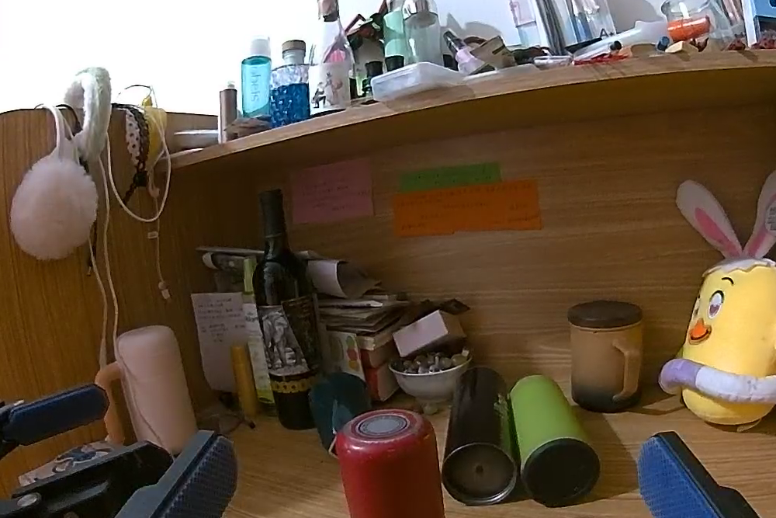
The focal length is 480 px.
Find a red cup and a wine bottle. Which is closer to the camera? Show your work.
Red cup: pixel (386, 451), depth ≈ 25.8 cm
Wine bottle: pixel (282, 286), depth ≈ 55.2 cm
Comparison: 25.8 < 55.2
Closer to the camera: red cup
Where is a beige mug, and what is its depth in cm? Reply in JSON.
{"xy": [605, 332], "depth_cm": 51.0}
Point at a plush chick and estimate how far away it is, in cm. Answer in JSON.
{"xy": [743, 321], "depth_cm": 39.8}
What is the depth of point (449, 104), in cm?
39.6
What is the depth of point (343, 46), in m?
0.476
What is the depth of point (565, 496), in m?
0.372
